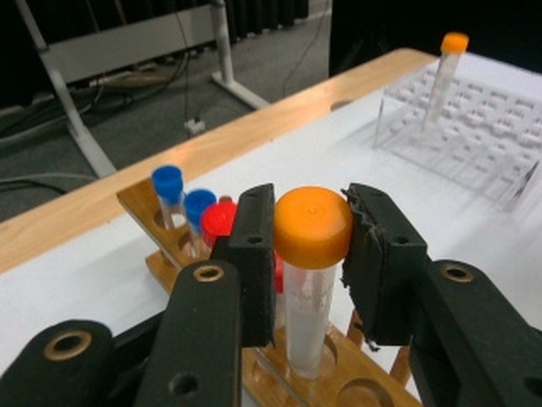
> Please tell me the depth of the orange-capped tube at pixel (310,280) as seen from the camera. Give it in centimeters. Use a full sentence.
The estimated depth of the orange-capped tube at pixel (310,280) from the camera is 9.3 centimeters.
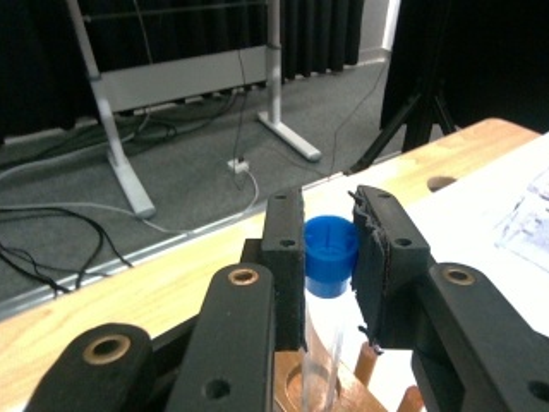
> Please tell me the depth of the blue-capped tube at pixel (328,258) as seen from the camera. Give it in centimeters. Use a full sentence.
The estimated depth of the blue-capped tube at pixel (328,258) from the camera is 9.0 centimeters.
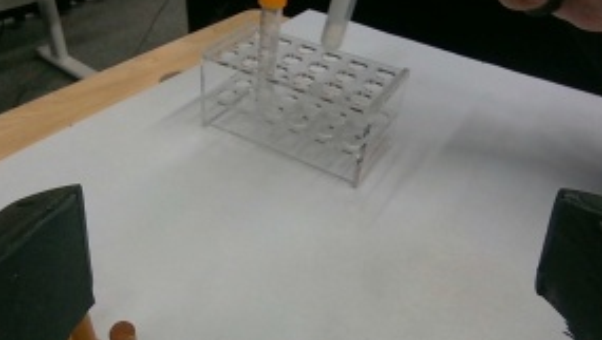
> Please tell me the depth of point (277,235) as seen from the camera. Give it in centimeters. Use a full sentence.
The estimated depth of point (277,235) from the camera is 32.1 centimeters.
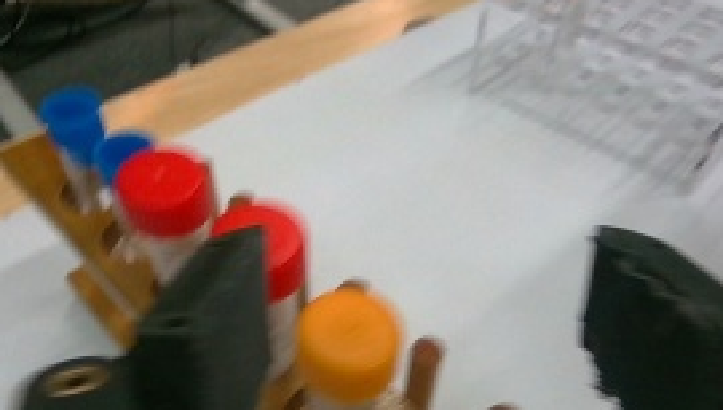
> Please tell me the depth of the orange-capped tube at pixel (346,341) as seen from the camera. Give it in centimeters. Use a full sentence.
The estimated depth of the orange-capped tube at pixel (346,341) from the camera is 10.8 centimeters.
